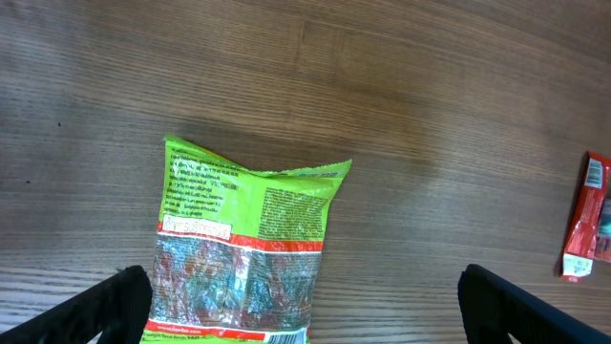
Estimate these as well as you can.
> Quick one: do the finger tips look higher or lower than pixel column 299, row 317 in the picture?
higher
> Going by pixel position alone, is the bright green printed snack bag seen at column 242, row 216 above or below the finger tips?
above
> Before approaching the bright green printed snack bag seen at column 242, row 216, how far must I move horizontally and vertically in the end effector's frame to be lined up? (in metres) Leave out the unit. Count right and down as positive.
[-0.046, 0.057]
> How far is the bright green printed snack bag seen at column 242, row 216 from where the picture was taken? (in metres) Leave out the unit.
0.229
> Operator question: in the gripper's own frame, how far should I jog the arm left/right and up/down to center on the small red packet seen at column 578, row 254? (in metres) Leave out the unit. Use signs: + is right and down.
[0.322, 0.174]
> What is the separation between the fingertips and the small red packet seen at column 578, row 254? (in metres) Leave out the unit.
0.424
